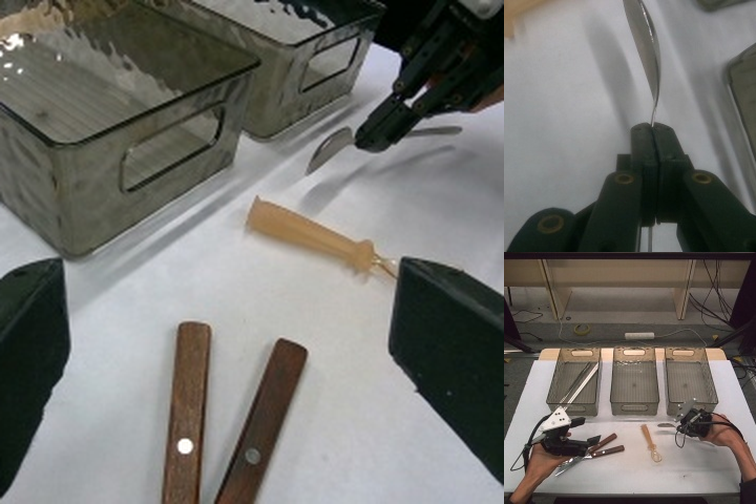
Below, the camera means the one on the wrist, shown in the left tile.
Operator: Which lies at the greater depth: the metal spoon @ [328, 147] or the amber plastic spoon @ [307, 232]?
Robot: the metal spoon
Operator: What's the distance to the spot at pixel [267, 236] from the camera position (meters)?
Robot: about 0.289 m
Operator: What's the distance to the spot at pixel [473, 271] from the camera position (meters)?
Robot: about 0.307 m
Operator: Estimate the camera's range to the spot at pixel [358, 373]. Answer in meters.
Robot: about 0.235 m
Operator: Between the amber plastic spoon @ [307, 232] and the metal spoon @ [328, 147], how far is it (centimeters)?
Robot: about 8.3 cm
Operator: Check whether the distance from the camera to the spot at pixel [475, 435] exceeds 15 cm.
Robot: no
